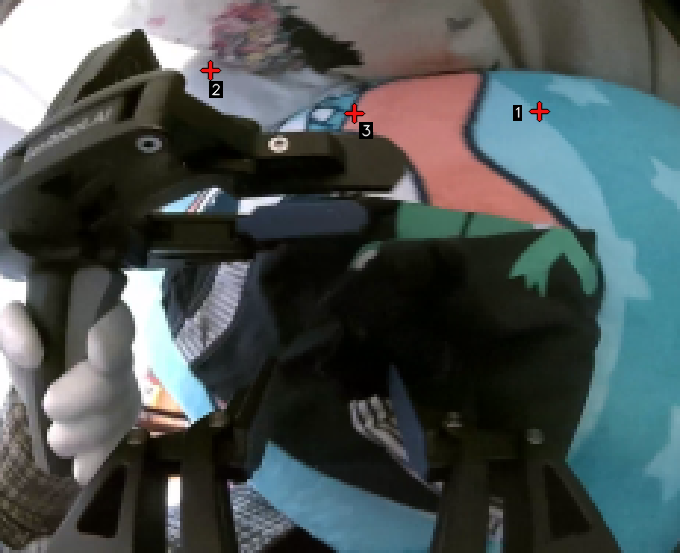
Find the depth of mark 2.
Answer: 285 mm
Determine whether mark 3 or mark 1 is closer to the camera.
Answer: mark 1
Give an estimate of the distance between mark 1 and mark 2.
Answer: 391 mm
